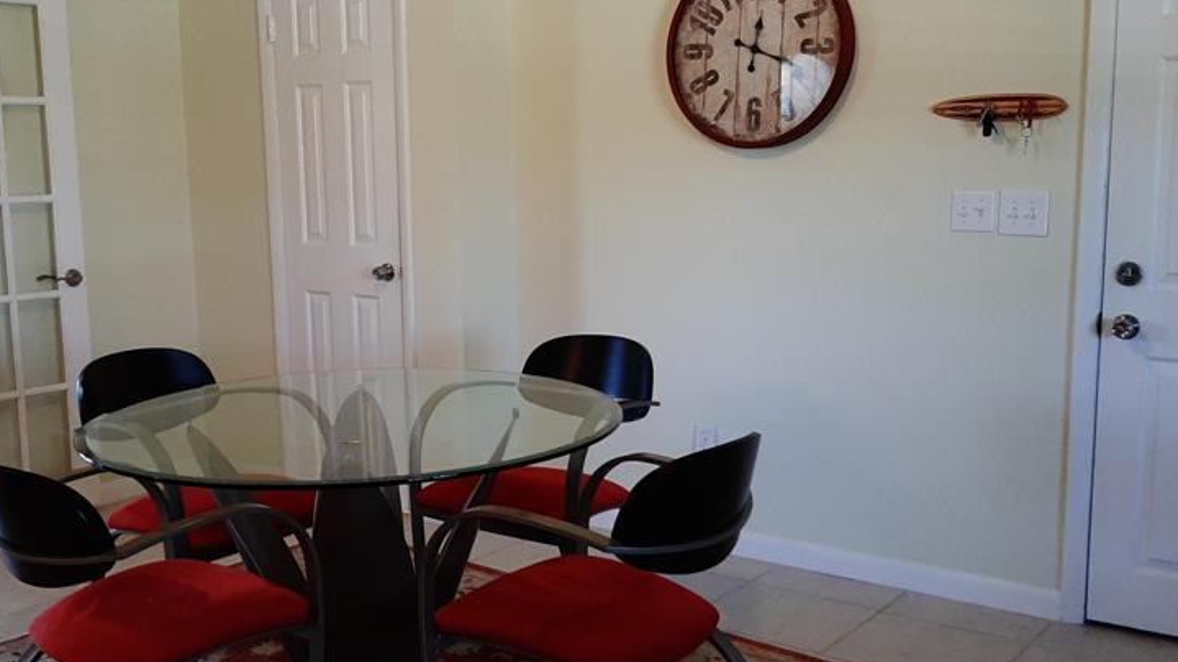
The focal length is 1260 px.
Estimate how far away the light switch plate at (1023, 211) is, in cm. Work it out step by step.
Edges: (998, 214), (1049, 214)
Real size ≈ 14.2 cm
Apparent size = 1049 − 998 = 51 px
Distance from the camera = focal length × real size ÷ apparent size = 1260 × 14.2 ÷ 51 = 350.8 cm
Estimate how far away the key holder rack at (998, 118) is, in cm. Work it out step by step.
Edges: (930, 110), (1067, 110)
Real size ≈ 37.5 cm
Apparent size = 1067 − 930 = 137 px
Distance from the camera = focal length × real size ÷ apparent size = 1260 × 37.5 ÷ 137 = 344.9 cm
